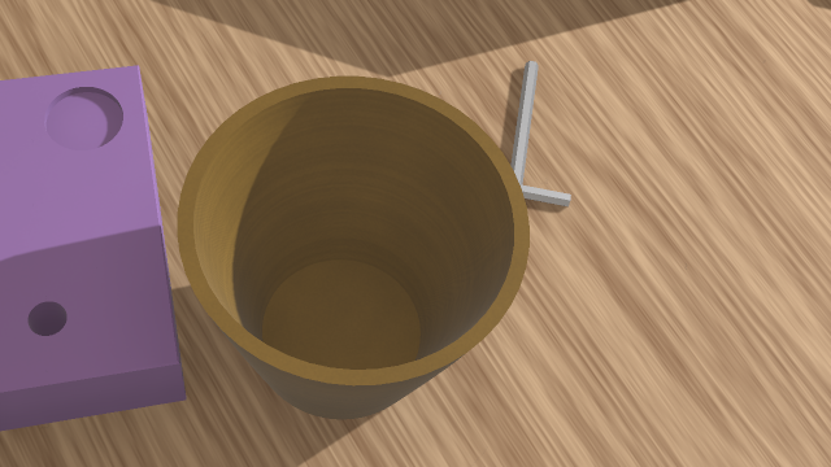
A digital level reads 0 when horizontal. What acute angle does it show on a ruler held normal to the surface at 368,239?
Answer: Approximately 14 deg
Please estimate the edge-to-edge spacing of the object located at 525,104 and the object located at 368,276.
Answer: Approximately 4.8 centimeters
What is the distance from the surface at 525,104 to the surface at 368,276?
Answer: Approximately 9.1 centimeters
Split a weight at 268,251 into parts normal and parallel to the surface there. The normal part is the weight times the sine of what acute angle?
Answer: Approximately 14 deg
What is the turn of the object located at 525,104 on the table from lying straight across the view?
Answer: Approximately 81 deg
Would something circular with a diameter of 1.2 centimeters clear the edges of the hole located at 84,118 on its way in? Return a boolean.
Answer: True
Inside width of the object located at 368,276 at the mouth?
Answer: Approximately 8.5 centimeters
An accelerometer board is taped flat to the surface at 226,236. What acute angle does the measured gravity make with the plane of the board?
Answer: Approximately 13 deg
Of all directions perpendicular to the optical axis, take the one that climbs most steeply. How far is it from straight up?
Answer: Approximately 61 deg
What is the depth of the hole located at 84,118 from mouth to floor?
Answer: Approximately 0.3 centimeters
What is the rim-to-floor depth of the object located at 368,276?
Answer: Approximately 7.3 centimeters
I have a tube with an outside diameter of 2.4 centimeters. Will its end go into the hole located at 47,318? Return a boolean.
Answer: False
